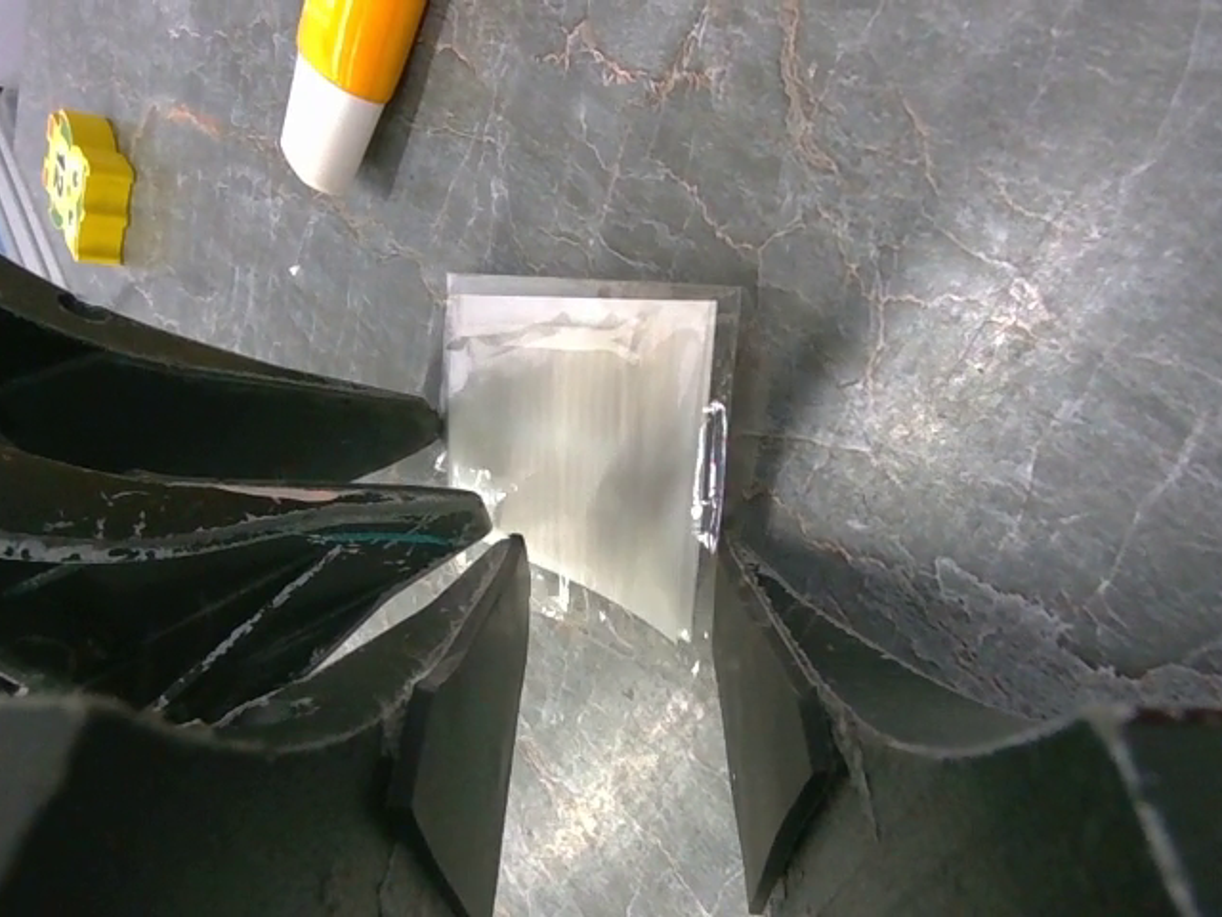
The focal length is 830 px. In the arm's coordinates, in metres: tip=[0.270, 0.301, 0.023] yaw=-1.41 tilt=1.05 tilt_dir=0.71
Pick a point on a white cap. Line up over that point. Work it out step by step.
White cap: pixel (331, 119)
Spot straight below the gripper: (671, 544)
Offset right in the picture: about -0.098 m
Offset up in the picture: about 0.100 m
Picture right, in the arm's axes = (cos(yaw), sin(yaw)) = (cos(-1.41), sin(-1.41)) = (0.160, -0.987)
Picture up, in the arm's axes = (-sin(yaw), cos(yaw)) = (0.987, 0.160)
Move = offset right * picture right + offset up * picture up = -0.098 * (0.160, -0.987) + 0.100 * (0.987, 0.160) = (0.083, 0.113) m
New position = tip + move = (0.270, 0.301) + (0.083, 0.113) = (0.353, 0.414) m
Length of the move = sqrt(0.083^2 + 0.113^2) = 0.140 m
Lined up before moving (within 0.02 m)? 0.140 >= 0.02, so no
